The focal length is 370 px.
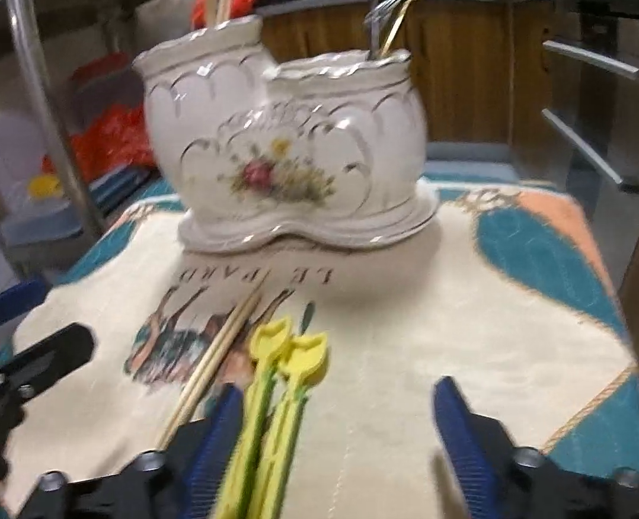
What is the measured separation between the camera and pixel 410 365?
0.514 feet

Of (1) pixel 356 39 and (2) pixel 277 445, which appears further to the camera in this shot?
(1) pixel 356 39

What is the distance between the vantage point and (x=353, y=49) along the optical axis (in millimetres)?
1320

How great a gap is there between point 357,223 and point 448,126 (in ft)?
4.737

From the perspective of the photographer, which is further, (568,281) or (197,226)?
(197,226)

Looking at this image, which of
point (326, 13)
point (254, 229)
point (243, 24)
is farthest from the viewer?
point (326, 13)

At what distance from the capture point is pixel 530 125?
108.7cm

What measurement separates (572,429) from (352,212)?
0.513 ft

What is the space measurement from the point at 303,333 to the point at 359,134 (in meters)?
0.104

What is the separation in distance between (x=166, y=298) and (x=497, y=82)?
1.519 meters

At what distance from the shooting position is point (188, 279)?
242 millimetres

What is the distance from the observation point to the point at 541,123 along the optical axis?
3.158 ft

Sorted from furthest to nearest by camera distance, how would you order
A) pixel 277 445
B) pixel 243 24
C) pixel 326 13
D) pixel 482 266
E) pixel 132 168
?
pixel 326 13 → pixel 132 168 → pixel 482 266 → pixel 243 24 → pixel 277 445

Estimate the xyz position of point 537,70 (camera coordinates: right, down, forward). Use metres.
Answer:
(0.687, -0.635, 0.914)

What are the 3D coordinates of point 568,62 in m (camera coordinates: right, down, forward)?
(0.621, -0.532, 0.677)

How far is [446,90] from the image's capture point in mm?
1338

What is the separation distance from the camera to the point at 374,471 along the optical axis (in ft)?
0.389

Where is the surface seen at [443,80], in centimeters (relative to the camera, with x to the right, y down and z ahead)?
(49.3, -74.9, 131.3)

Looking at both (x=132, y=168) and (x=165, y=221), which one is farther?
(x=132, y=168)

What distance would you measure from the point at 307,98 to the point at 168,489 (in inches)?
6.71

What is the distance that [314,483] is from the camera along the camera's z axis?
0.119 meters

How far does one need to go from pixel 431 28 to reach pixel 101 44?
1.163m

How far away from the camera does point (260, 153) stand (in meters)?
0.195
